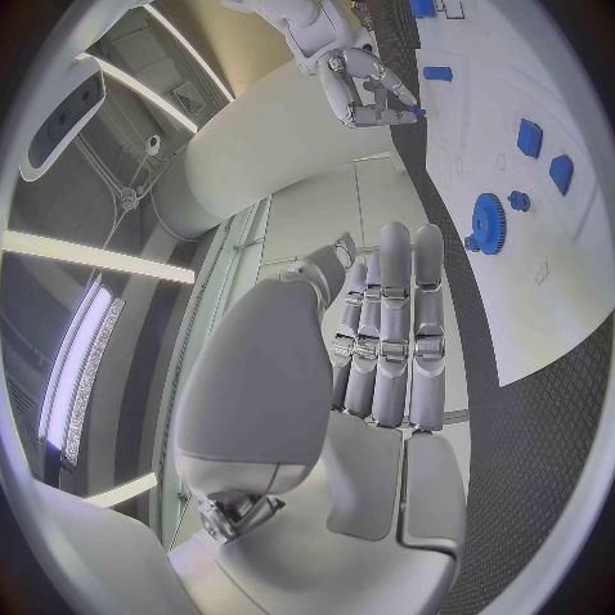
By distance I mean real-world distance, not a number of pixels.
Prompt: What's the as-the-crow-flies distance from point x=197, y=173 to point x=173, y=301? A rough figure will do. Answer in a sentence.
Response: I get 928 mm.

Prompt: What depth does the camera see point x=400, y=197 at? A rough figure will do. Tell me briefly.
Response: 1037 mm from the camera.

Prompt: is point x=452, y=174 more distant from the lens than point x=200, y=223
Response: No

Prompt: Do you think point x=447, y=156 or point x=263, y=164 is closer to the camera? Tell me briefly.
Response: Point x=447, y=156.

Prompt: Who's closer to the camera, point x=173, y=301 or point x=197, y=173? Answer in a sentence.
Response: Point x=197, y=173 is closer.

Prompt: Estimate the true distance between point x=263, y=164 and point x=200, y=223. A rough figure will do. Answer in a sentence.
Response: It comes to 949 mm.

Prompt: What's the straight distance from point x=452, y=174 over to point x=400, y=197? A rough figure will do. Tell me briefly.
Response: About 1042 mm.

